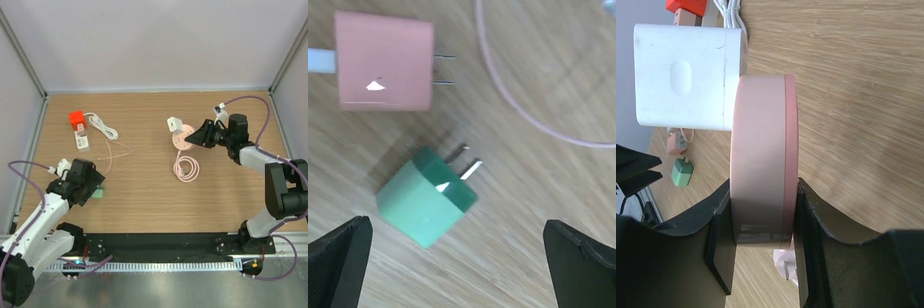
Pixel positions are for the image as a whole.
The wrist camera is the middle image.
the pink plug at column 383, row 63 aperture needed:
0.042 m
